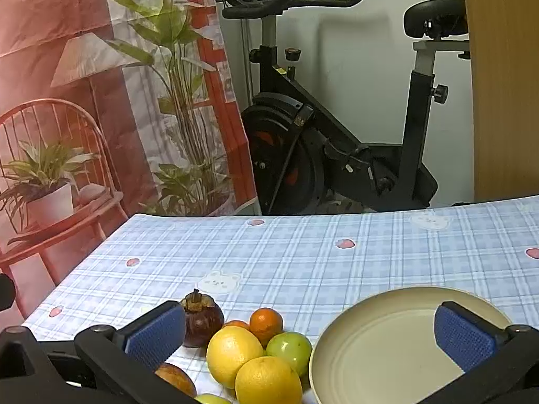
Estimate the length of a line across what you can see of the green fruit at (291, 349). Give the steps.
True span ≈ 4.1 cm
Endpoints: (272, 337), (309, 361)
Apparent span = √((309 − 272)² + (361 − 337)²) = 44 px
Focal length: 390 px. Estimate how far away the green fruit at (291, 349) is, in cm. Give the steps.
Distance from the camera = focal length × true span ÷ apparent span = 390 × 4.1 ÷ 44 = 36.3 cm
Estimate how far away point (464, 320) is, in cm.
10.4
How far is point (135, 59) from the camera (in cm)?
102.3
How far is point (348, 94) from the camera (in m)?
1.519
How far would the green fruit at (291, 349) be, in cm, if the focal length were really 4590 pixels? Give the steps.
Distance from the camera = focal length × true span ÷ apparent span = 4590 × 4.1 ÷ 44 = 427.7 cm
